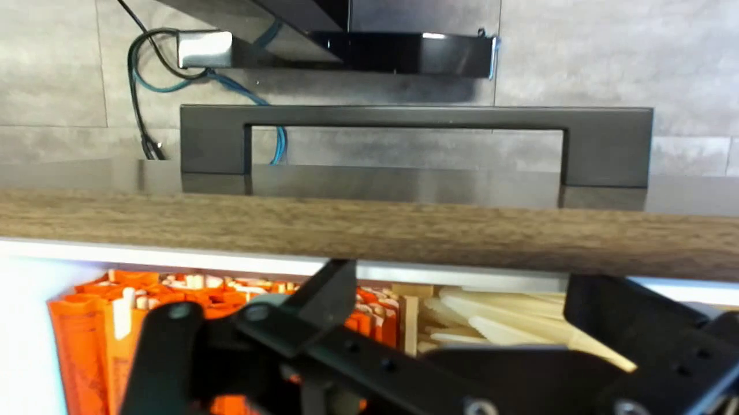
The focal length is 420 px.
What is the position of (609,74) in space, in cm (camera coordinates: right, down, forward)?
(46.9, -26.7, 84.0)

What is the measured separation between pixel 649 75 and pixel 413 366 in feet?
3.165

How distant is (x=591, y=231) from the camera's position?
118 mm

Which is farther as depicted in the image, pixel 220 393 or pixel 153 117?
pixel 153 117

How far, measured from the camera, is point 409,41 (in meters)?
0.755

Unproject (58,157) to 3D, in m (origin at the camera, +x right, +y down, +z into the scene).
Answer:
(-0.803, -0.131, 1.081)

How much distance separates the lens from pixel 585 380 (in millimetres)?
86

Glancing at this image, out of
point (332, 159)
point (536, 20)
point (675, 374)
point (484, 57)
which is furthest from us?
point (332, 159)

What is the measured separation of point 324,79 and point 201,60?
0.255 metres

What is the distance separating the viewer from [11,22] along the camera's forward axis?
103.2 centimetres

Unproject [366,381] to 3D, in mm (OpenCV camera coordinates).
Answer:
(-1, 34, 82)

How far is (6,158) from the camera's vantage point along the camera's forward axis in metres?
1.108

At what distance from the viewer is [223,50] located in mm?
849

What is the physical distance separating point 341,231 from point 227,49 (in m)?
0.838

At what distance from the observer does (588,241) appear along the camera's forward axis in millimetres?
119

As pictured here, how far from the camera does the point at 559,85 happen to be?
0.859 m

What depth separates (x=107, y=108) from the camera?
103.4 centimetres

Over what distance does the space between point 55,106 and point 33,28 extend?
0.615 feet

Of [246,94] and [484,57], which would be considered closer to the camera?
[484,57]

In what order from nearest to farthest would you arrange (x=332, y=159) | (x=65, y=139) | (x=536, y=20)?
(x=536, y=20), (x=332, y=159), (x=65, y=139)

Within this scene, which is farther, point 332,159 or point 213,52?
point 332,159

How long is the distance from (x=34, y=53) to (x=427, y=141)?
38.59 inches

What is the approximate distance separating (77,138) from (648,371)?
1278 mm
